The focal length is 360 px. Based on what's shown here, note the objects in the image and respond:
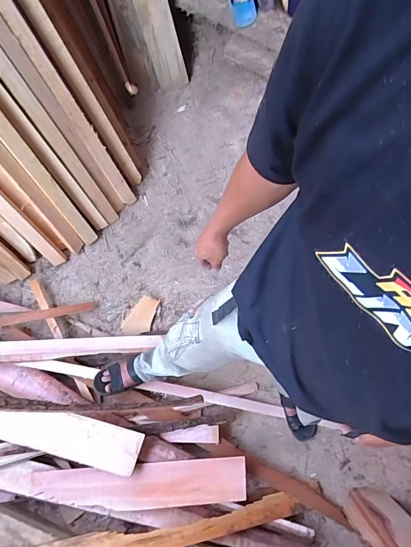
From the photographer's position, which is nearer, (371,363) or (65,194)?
(371,363)

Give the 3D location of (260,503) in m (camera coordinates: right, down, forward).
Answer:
(0.172, 0.729, 1.125)

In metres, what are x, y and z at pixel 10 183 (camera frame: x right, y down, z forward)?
(-0.657, -0.302, 1.210)

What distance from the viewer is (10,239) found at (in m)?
1.31

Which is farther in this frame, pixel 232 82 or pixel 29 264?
pixel 232 82

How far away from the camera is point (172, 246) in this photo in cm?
149.0

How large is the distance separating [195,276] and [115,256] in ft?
1.10

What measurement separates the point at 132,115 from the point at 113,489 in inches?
58.09

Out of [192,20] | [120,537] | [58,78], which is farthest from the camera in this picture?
[192,20]

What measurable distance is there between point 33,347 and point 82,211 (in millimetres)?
540

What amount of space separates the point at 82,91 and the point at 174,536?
4.842 feet

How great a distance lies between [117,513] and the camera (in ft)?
3.47

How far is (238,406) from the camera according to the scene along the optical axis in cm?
127.6

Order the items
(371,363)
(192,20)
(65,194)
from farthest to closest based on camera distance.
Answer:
(192,20) → (65,194) → (371,363)

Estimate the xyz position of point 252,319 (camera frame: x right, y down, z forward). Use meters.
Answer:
(0.064, 0.062, 0.488)

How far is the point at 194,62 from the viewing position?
5.658 ft

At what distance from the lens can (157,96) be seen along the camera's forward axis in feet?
5.50

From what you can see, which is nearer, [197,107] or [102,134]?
[102,134]

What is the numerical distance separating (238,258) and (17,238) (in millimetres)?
848

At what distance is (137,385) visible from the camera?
1211 mm

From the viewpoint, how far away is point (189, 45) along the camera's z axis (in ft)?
5.52

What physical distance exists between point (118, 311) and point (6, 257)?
452 millimetres

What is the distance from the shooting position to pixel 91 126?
1307 millimetres
